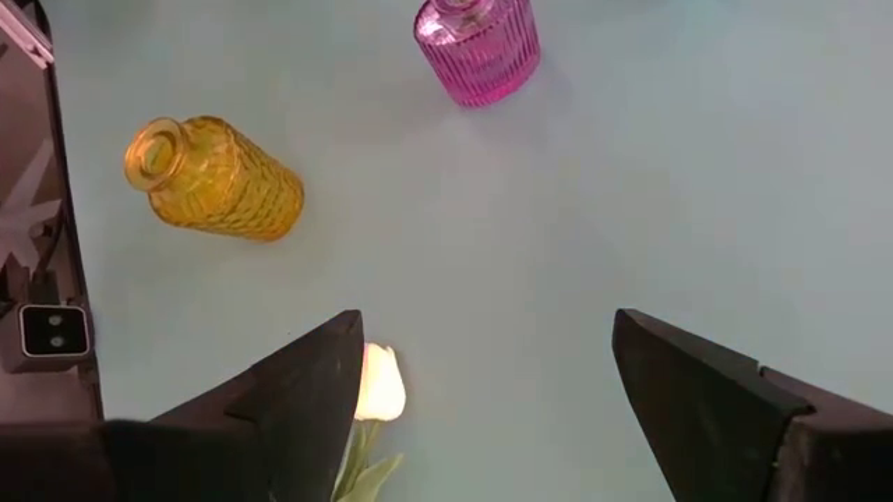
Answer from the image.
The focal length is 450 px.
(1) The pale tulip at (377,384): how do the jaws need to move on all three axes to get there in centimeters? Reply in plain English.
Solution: 5.8 centimetres to the left, 11.6 centimetres down and 13.1 centimetres forward to get there.
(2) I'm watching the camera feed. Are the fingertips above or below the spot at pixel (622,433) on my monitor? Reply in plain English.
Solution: In the shot, the fingertips are above the spot at pixel (622,433).
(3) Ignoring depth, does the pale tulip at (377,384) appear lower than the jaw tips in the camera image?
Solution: Yes.
